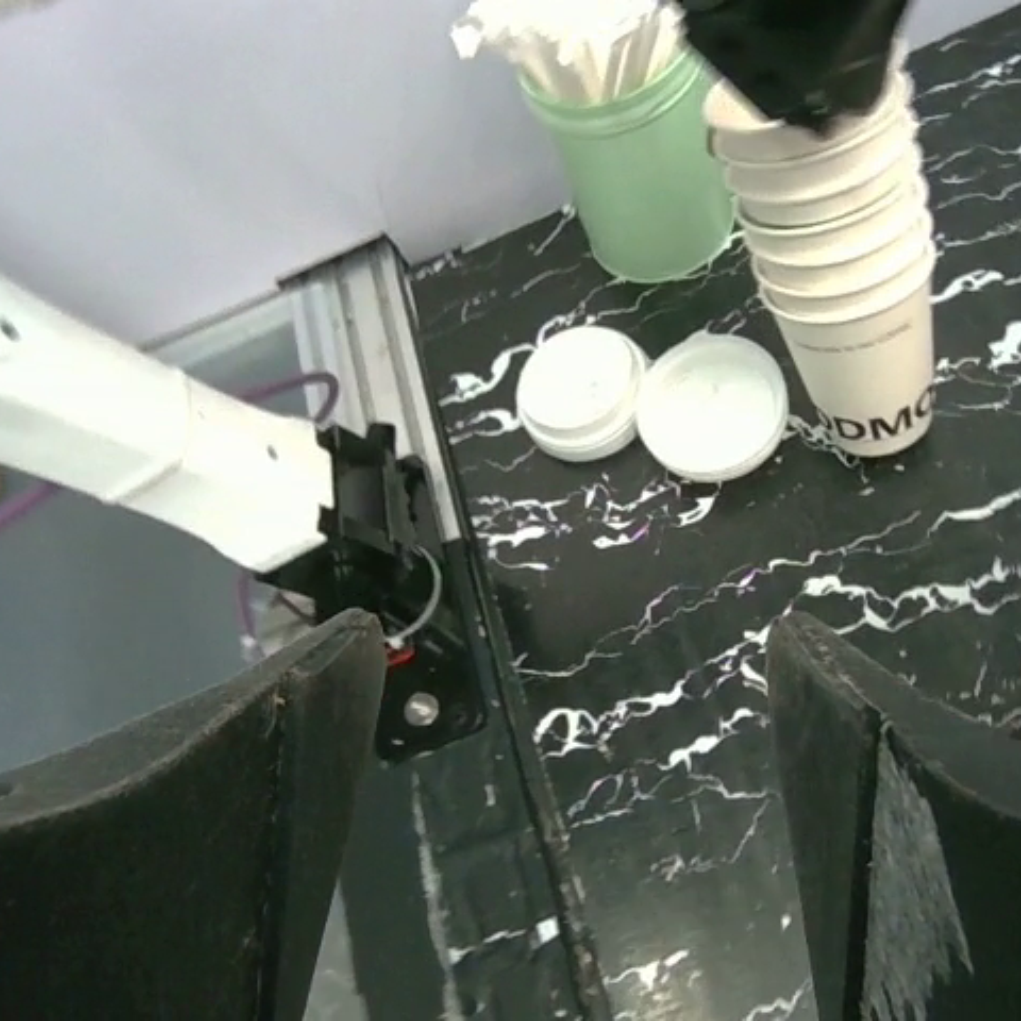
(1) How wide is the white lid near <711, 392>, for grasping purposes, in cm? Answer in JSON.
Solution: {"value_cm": 8.9}
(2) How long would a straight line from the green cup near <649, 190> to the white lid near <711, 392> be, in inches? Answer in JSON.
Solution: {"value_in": 5.2}
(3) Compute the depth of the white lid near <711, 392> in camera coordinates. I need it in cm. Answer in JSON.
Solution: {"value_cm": 56.2}
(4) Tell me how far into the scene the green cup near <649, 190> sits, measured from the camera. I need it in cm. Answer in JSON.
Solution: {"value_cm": 57.0}
